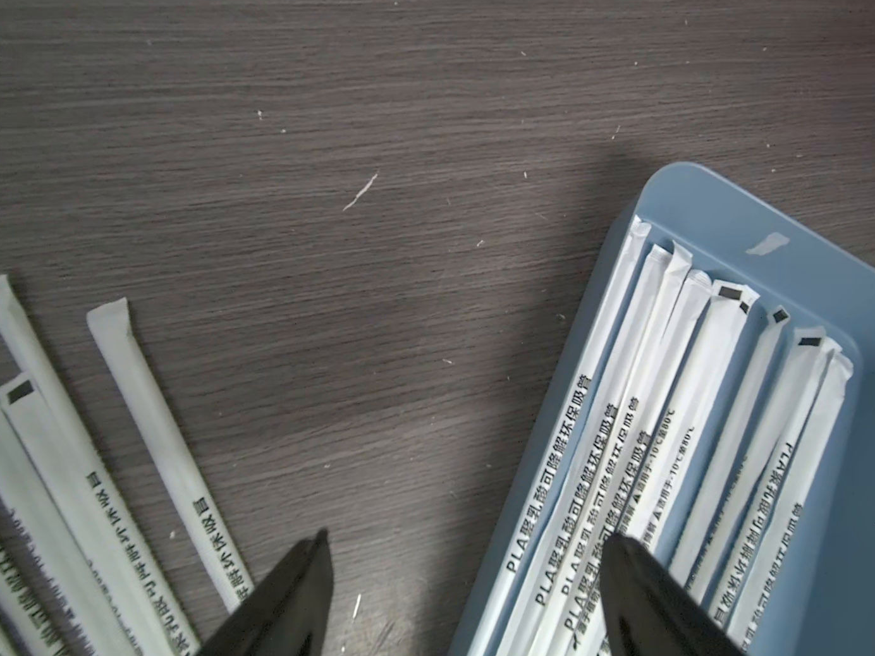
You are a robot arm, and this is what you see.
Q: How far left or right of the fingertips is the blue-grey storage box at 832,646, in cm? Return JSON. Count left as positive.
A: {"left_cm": -18.1}
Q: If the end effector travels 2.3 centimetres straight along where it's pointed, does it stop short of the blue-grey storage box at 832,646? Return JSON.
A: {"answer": true}
